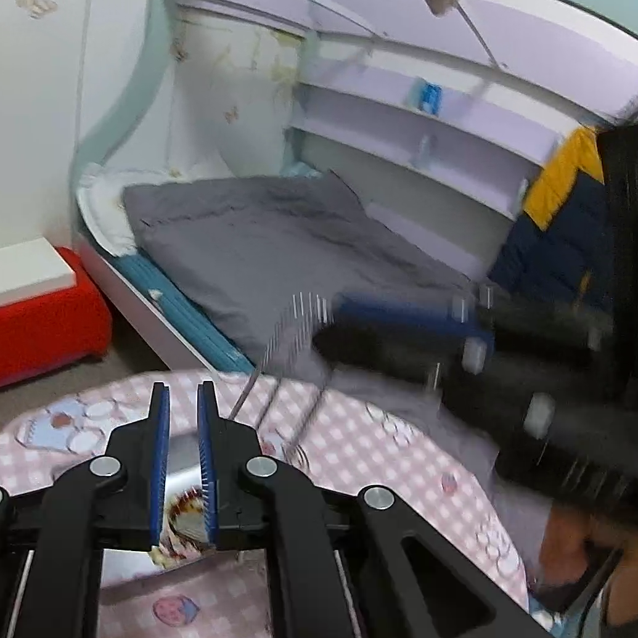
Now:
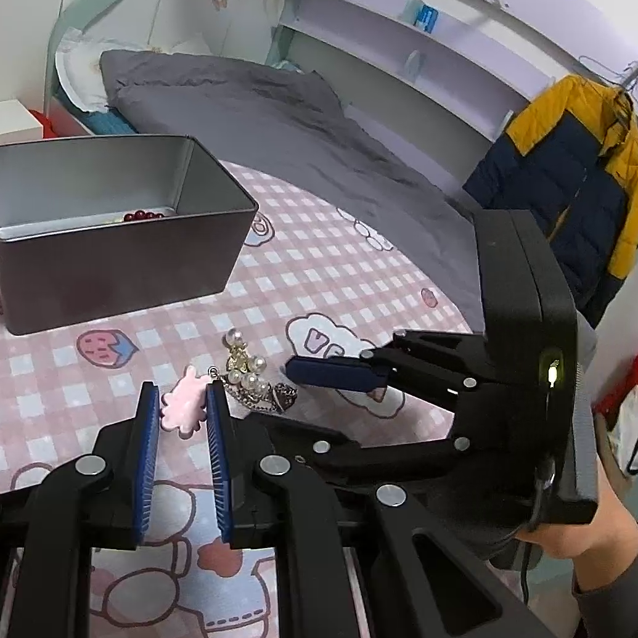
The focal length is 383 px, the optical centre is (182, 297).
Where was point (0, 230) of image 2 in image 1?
hidden
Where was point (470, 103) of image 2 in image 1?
[484, 180]
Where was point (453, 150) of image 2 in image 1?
[474, 232]
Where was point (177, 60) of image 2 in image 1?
[197, 188]
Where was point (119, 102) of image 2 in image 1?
[146, 245]
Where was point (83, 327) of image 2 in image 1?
[155, 595]
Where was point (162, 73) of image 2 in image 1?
[184, 207]
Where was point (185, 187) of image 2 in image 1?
hidden
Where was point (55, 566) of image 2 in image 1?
on the gripper
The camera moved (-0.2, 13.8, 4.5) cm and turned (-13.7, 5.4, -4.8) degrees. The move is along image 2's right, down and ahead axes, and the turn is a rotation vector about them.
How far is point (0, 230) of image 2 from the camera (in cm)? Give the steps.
In image 1: hidden, so can't triangulate
Depth by eye ≈ 24.0 cm
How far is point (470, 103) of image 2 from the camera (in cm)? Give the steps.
In image 1: (484, 180)
Lens distortion: too large to triangulate
Depth by eye ≈ 100.2 cm
